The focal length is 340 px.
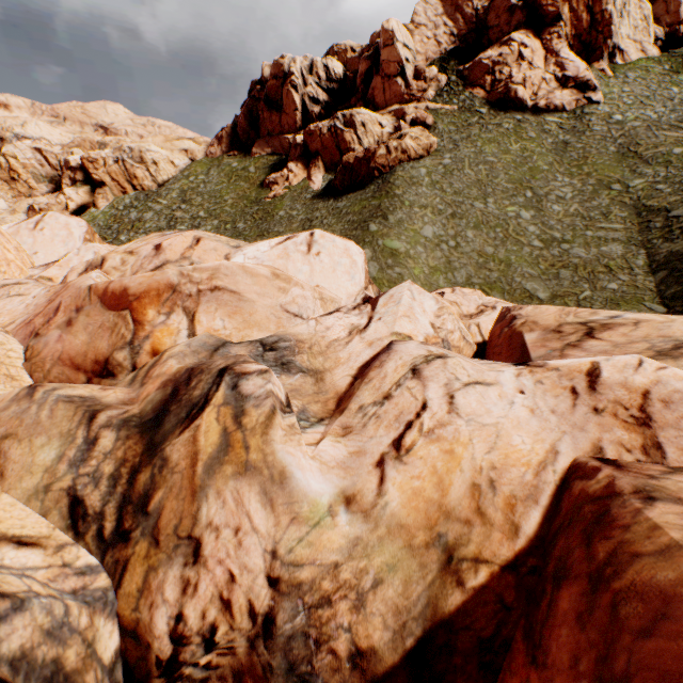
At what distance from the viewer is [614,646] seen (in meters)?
3.16

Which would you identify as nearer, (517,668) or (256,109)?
(517,668)

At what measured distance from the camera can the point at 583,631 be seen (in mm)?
3516

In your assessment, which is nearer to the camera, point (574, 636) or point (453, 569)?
point (574, 636)

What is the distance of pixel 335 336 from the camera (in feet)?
33.9

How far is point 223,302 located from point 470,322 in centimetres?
1215

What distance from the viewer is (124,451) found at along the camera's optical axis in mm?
6305

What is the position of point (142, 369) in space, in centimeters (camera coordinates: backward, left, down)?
(-829, 483, 69)

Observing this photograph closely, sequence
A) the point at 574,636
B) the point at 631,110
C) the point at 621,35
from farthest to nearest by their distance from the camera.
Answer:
the point at 621,35 → the point at 631,110 → the point at 574,636

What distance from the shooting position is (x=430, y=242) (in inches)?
1120

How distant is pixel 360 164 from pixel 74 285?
103 feet

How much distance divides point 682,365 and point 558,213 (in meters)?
27.8

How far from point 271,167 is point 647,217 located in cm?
4200

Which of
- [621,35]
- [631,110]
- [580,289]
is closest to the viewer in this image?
[580,289]

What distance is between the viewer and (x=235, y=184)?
4616 cm

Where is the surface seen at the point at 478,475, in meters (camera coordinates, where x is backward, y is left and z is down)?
(-5.79, -2.32, 2.27)

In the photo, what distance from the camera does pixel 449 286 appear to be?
85.1ft

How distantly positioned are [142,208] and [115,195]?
630cm

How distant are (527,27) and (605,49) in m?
9.98

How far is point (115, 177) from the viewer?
47.1m

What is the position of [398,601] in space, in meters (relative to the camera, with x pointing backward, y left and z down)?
(-5.09, -0.85, 3.88)

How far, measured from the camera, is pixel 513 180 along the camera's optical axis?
3288cm

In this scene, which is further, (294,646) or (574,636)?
(294,646)
